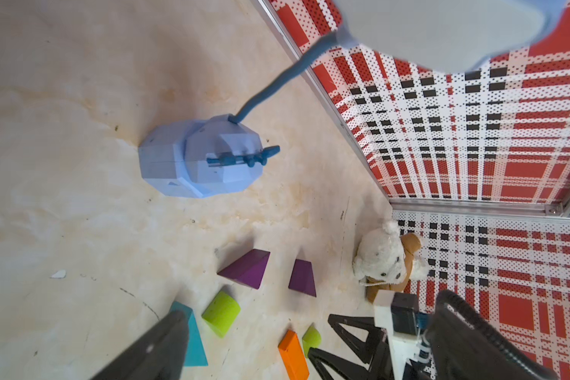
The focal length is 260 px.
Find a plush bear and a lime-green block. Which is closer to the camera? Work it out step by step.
Plush bear: pixel (386, 265), depth ≈ 57.2 cm
Lime-green block: pixel (221, 312), depth ≈ 26.9 cm
Compare the depths: 26.9 < 57.2
Closer: lime-green block
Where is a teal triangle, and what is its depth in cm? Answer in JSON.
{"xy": [195, 359], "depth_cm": 22.6}
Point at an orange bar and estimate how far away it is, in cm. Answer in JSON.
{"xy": [290, 349], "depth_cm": 37.1}
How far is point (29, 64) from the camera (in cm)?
16.0
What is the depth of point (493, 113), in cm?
47.6
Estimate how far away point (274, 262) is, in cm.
36.2
